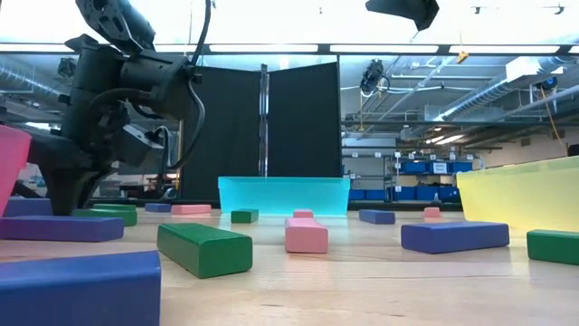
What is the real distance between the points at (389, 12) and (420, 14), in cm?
4.0
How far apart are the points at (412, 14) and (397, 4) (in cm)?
2.6
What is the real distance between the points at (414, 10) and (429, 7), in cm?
4.7
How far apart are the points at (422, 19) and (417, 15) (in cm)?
1.6
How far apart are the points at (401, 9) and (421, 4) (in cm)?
2.7
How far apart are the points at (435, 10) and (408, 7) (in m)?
0.043
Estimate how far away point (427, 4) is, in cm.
40.3
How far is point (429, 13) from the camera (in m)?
0.386
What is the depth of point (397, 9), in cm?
37.1
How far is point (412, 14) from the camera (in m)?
0.381
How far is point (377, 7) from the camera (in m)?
0.371
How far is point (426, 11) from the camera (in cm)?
41.0
